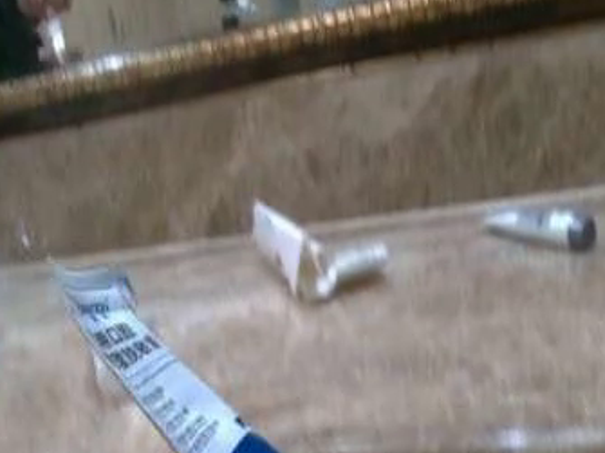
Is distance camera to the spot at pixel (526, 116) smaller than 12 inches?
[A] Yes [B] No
B
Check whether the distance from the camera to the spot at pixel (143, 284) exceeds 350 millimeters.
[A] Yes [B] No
A
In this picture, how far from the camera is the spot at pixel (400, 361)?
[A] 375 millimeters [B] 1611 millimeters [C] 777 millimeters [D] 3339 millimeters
A
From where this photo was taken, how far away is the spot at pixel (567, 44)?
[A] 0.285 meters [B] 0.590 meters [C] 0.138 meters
B
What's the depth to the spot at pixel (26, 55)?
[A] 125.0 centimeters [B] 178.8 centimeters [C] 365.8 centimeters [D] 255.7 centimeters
B
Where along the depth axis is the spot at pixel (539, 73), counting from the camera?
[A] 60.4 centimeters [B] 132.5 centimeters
A
